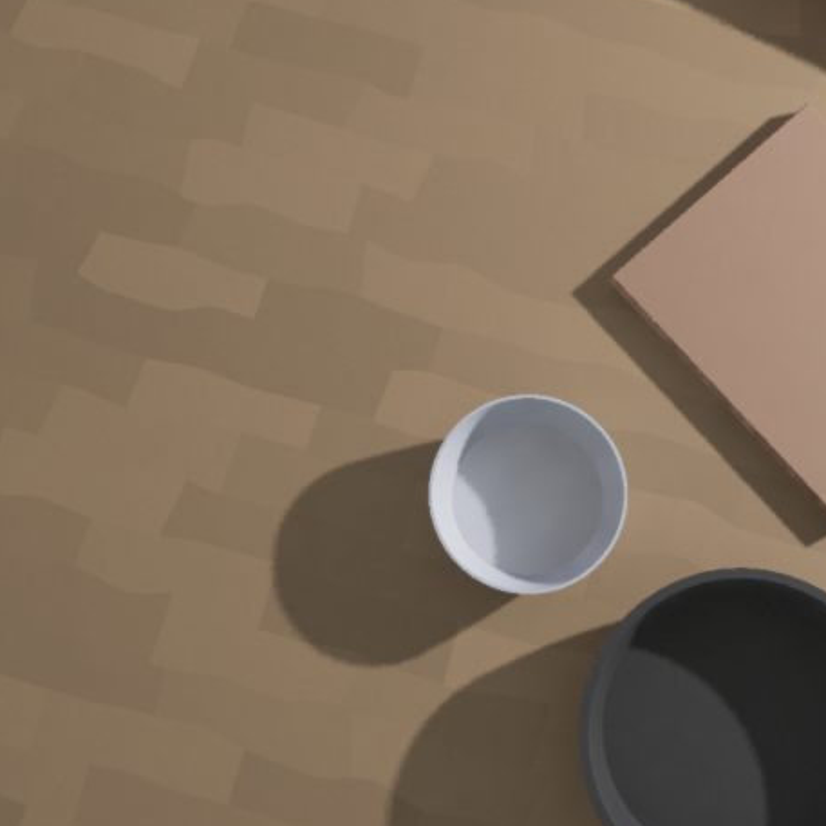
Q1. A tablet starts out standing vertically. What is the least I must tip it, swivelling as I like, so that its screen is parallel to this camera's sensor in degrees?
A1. 81

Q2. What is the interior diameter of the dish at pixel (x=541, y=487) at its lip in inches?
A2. 2.5

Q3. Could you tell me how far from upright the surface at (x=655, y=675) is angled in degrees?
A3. 90

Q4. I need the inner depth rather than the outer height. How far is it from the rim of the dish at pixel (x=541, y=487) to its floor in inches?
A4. 0.9

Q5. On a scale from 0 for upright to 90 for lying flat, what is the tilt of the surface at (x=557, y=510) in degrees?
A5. 90

